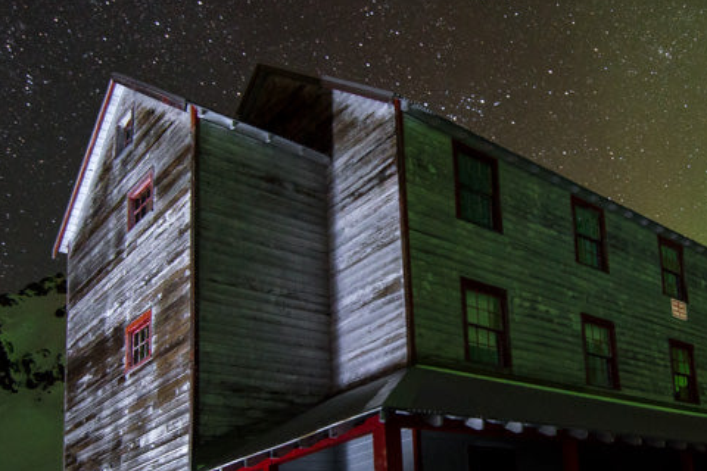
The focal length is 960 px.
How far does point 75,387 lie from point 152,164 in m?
6.81

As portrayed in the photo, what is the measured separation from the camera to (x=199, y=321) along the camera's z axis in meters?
18.7

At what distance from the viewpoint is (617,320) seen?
23012 mm

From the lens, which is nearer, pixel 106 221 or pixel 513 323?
pixel 513 323

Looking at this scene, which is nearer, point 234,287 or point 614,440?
point 614,440

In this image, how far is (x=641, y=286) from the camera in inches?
954

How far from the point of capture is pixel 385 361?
59.8 ft

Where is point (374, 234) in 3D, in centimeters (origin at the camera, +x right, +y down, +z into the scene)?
(43, -1, 1920)

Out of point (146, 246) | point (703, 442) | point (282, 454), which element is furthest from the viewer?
point (146, 246)

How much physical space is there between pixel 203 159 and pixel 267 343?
396 centimetres

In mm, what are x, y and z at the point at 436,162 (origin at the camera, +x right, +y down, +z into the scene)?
(1697, -1482, 19441)

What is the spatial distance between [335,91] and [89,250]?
8871mm

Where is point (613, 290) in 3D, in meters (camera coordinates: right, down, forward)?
(6.34, 1.35, 23.16)

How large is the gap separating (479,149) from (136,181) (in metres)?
8.29

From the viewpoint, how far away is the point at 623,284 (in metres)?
23.6

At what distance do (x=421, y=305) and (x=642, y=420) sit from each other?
4957mm

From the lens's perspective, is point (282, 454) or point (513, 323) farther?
point (513, 323)

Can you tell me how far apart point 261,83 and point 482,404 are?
1134 cm

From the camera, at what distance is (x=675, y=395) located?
24.3 meters

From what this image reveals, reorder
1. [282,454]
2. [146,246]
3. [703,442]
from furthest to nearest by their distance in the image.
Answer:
[146,246] > [703,442] > [282,454]

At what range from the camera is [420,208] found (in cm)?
1868

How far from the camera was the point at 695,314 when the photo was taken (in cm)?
2600

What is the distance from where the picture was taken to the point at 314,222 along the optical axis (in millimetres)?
20853
